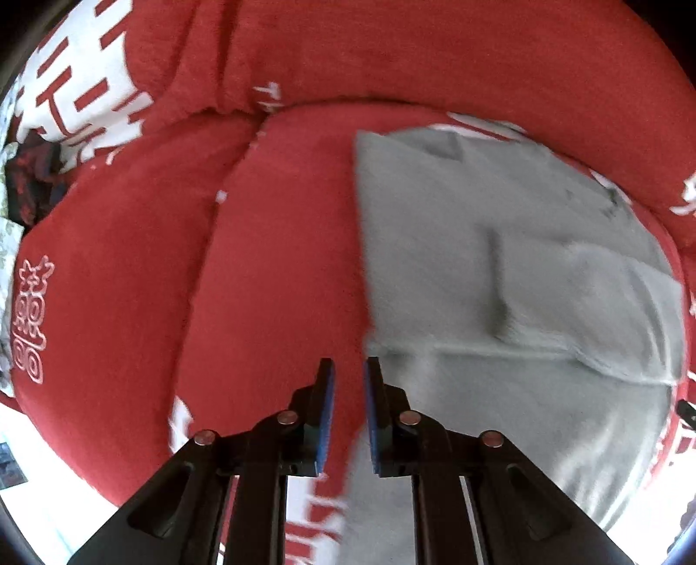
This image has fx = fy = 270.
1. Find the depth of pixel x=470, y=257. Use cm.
Roughly 15.0 centimetres.
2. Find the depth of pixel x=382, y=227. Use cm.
Roughly 16.3 centimetres.
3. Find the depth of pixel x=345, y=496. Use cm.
Roughly 14.4 centimetres.
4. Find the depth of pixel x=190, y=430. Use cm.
Roughly 17.0 centimetres.
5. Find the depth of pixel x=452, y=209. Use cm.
Roughly 16.3 centimetres.
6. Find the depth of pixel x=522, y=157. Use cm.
Roughly 19.0 centimetres.
